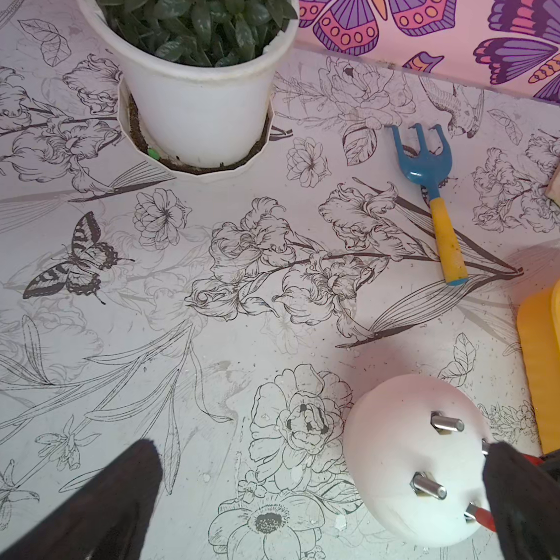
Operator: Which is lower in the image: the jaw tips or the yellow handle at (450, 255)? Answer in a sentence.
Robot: The jaw tips are lower in the image.
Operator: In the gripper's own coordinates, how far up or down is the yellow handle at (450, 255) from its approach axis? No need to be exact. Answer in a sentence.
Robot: For the arm to point straight at the yellow handle at (450, 255), its up/down shift in the tool frame is 7 centimetres down.
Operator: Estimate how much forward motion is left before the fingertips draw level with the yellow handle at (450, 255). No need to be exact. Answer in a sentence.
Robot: Along the gripper's pointing direction, the yellow handle at (450, 255) lies ahead of the fingertips by 30 centimetres.
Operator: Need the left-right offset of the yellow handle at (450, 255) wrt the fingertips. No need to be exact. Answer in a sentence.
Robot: Centering the tool tip on the yellow handle at (450, 255) calls for a sideways translation of 15 centimetres to the right.
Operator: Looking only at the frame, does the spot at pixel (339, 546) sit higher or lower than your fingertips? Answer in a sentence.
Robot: In the frame, the spot at pixel (339, 546) appears lower than the fingertips.
